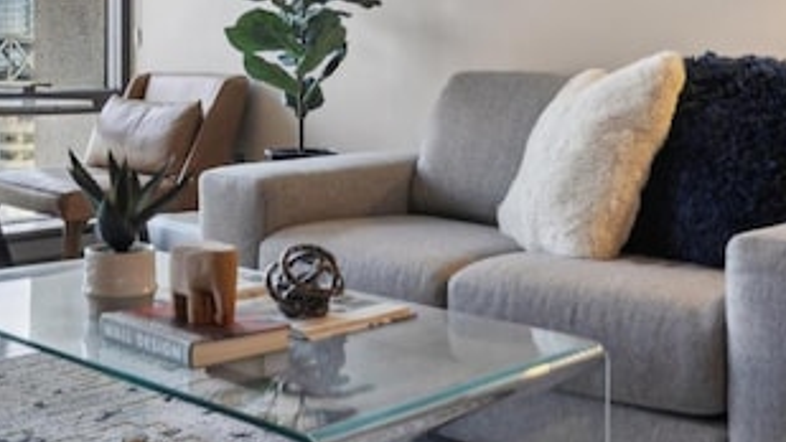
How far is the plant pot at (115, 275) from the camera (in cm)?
205.9
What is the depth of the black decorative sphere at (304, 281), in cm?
185.9
